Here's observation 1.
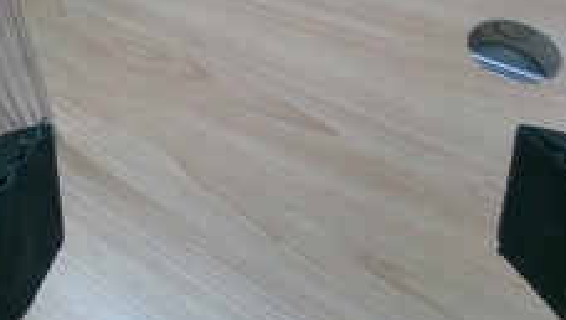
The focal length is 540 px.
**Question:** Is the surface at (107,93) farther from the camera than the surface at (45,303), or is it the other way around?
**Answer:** The surface at (107,93)

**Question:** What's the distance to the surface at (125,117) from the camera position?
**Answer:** 26.1 centimeters

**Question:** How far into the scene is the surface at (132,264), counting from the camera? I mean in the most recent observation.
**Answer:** 22.0 centimeters

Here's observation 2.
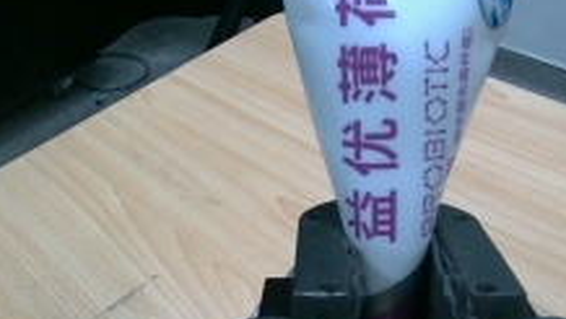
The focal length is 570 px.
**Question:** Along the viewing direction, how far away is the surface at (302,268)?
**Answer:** 8.1 centimeters

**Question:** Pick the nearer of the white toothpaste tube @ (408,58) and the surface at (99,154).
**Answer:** The white toothpaste tube @ (408,58)

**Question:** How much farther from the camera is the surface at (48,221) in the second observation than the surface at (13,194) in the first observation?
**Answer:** 25.8 centimeters

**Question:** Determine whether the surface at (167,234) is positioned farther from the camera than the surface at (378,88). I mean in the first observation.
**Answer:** No

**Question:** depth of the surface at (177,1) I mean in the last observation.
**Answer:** 175.6 centimeters

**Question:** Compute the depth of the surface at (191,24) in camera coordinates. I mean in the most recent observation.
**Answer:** 189.0 centimeters

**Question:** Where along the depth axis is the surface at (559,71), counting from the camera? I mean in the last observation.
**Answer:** 135.0 centimeters

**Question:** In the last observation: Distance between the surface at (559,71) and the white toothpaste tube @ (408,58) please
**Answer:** 145.2 centimeters

